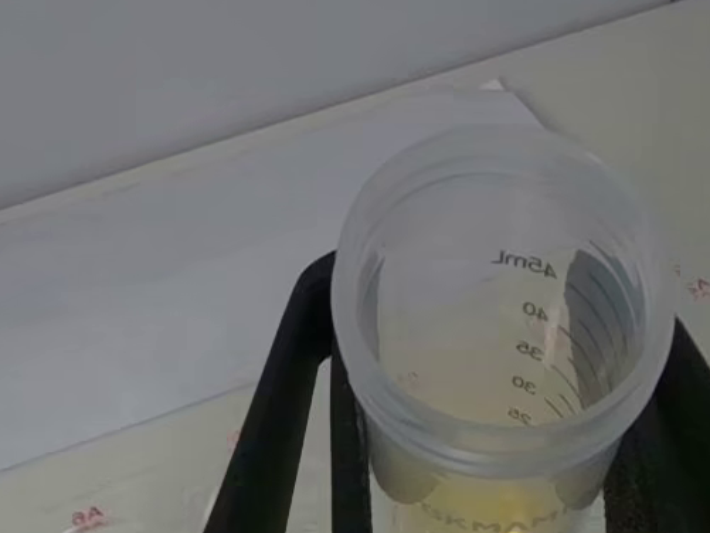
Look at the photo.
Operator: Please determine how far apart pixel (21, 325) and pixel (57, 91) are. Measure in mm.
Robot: approx 84 millimetres
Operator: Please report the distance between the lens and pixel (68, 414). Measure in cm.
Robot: The depth is 28.9 centimetres.
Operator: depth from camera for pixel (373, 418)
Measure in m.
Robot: Looks like 0.096 metres.
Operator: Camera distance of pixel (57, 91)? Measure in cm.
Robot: 33.2 centimetres, roughly.
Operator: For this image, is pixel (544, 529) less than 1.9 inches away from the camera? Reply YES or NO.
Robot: NO
